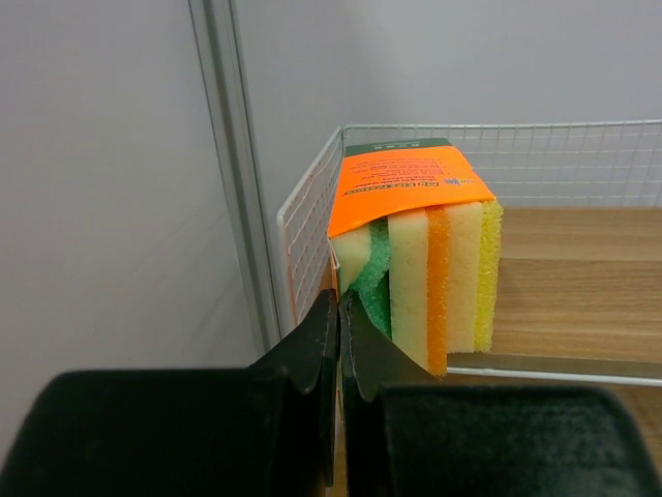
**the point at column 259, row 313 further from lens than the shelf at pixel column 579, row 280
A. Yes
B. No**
A. Yes

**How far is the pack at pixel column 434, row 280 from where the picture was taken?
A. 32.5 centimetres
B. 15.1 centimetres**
B. 15.1 centimetres

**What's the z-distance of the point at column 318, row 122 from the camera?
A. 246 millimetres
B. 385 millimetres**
B. 385 millimetres

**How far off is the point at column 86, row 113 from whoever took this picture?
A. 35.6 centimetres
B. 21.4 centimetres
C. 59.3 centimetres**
B. 21.4 centimetres

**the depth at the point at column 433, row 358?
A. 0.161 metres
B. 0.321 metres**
A. 0.161 metres

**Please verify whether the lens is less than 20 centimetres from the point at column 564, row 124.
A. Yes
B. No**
B. No

